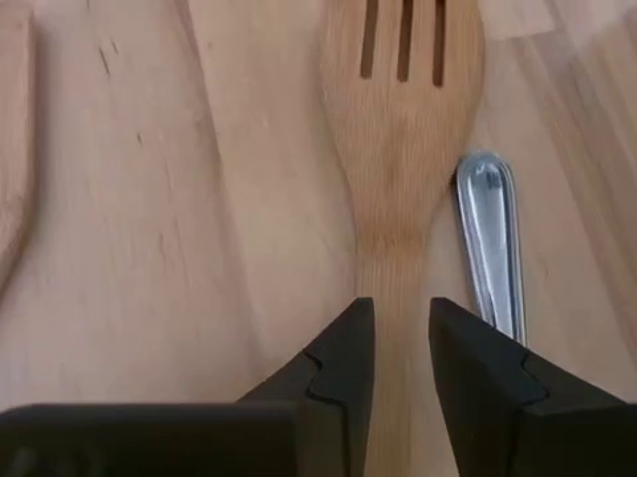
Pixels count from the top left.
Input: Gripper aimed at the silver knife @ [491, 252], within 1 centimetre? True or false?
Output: False.
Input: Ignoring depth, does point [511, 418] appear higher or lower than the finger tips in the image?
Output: Lower.
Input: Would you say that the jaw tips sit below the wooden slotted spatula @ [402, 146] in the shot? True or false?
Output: True.
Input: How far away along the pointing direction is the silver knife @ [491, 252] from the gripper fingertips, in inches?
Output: About 1.2 inches.
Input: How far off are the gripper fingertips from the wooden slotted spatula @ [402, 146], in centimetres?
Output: About 5.8 centimetres.
